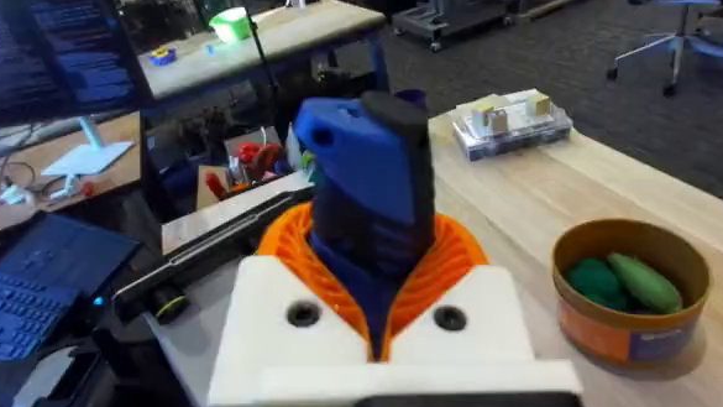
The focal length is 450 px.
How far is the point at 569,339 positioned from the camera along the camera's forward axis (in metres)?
0.489

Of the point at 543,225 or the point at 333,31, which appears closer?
the point at 543,225

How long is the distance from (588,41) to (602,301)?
349.7 cm

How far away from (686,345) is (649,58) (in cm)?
313.6

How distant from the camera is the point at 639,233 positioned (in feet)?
1.592

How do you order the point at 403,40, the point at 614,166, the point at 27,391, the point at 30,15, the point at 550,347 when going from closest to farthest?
the point at 27,391 → the point at 550,347 → the point at 614,166 → the point at 30,15 → the point at 403,40

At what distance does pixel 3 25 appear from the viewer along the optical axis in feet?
4.131

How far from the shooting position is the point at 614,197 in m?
0.659

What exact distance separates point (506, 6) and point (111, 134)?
3.729 meters

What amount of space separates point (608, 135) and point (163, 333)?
8.380ft

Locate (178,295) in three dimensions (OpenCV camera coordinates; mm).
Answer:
(-107, 53, 266)

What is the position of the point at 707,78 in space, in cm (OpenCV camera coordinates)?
(200.8, -72.6, 259.7)

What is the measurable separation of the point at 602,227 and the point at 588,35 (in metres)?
3.579

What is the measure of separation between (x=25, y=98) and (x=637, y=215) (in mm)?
1636

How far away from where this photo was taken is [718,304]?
0.488m

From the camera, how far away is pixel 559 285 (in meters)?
0.453

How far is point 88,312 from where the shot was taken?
736 millimetres

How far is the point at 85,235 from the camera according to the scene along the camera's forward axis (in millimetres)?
854

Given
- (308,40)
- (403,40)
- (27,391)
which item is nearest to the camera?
(27,391)

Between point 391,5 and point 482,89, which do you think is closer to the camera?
point 482,89

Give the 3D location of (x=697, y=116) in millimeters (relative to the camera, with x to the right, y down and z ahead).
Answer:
(1744, -450, 2327)

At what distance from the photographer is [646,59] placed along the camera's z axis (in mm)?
2930

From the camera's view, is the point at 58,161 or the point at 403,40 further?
the point at 403,40
